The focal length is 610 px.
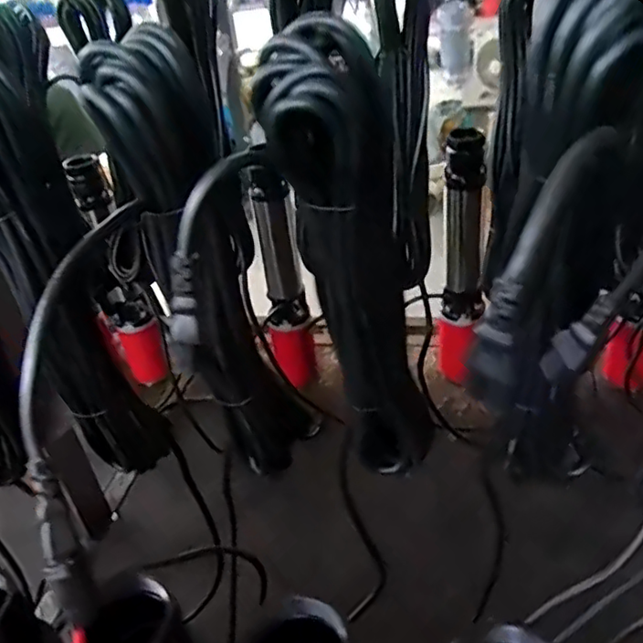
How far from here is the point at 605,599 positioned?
1.754ft

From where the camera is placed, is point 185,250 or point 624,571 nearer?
point 185,250

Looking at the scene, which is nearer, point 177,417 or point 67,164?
point 67,164

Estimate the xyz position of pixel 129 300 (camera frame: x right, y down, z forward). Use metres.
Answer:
(-0.328, -0.035, 1.046)

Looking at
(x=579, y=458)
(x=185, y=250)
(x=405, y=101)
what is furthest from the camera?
(x=405, y=101)

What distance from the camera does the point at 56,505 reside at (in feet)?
0.959

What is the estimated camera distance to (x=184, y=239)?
300mm

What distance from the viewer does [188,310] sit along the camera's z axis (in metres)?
0.313

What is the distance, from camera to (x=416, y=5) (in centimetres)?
61.1

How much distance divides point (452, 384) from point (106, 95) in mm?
889

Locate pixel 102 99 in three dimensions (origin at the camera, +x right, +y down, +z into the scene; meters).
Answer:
(-0.114, -0.116, 0.319)

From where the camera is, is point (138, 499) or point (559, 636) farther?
point (138, 499)

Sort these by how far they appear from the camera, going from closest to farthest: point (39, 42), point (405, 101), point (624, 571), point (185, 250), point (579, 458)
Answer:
1. point (185, 250)
2. point (579, 458)
3. point (624, 571)
4. point (405, 101)
5. point (39, 42)

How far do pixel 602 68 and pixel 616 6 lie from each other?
2.4cm

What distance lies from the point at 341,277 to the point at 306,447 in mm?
628

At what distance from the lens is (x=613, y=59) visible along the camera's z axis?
0.263 m

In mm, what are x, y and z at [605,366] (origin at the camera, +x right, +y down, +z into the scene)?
(178, 28, 388)

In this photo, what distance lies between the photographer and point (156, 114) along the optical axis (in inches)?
12.99

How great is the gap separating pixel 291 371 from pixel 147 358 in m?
0.399

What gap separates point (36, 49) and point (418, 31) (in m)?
0.431

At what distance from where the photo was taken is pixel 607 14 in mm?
255

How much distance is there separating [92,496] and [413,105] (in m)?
0.688

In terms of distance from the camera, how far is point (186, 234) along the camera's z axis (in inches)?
11.76
